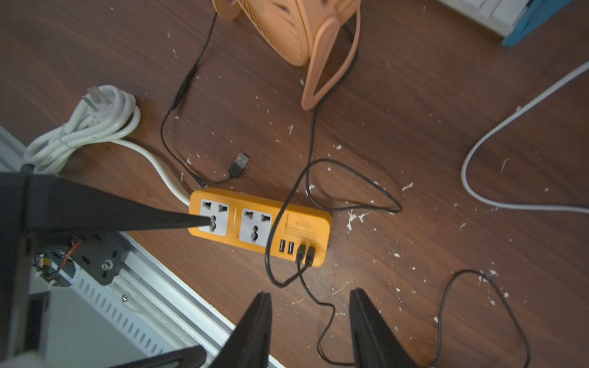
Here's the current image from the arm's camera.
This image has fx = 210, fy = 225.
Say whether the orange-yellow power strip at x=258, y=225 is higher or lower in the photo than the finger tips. Higher.
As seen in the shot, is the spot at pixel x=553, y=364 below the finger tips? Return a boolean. True.
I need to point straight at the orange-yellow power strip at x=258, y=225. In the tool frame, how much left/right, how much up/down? 46 millimeters left / 47 millimeters down.
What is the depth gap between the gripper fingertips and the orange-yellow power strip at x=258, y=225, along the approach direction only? 116 millimeters.
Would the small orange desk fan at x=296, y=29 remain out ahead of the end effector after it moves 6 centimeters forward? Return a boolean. True
